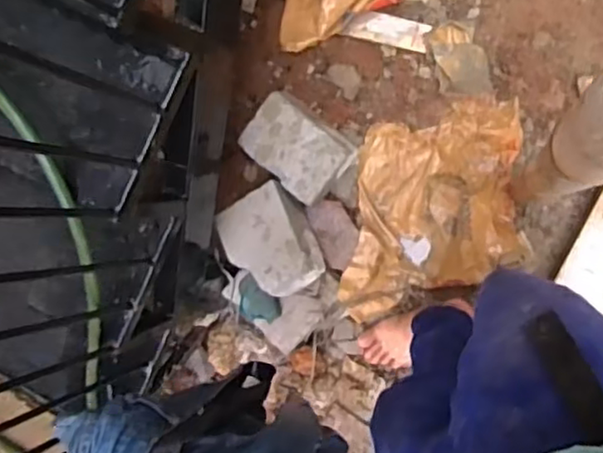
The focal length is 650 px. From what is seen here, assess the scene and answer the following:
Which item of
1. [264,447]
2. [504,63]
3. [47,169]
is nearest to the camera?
[264,447]

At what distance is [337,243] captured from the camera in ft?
4.490

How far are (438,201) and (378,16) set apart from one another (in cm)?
39.0

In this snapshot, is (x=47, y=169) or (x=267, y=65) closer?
(x=47, y=169)

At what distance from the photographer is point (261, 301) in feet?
4.568

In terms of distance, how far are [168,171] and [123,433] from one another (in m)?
0.507

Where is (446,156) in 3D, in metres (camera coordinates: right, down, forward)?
(0.297, -0.143, 1.317)

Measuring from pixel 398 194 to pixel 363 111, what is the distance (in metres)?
0.189

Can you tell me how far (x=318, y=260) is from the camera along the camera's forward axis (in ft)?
4.298

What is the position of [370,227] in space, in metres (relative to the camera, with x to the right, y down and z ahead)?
(0.145, 0.002, 1.367)

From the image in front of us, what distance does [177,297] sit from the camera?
1.225 metres

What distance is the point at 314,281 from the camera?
4.380 feet

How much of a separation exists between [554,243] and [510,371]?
808 mm

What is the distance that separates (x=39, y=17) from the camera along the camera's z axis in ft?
2.929

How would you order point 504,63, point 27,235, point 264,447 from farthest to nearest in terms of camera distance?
point 504,63, point 27,235, point 264,447

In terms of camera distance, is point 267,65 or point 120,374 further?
point 267,65

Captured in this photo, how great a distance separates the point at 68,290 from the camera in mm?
1085

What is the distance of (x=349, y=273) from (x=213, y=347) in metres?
0.363

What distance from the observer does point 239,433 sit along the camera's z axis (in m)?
0.683

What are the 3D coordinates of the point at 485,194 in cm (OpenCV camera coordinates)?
(35.7, -6.1, 124.6)

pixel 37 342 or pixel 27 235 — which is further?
pixel 37 342

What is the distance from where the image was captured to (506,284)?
756 millimetres

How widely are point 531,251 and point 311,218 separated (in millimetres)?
460
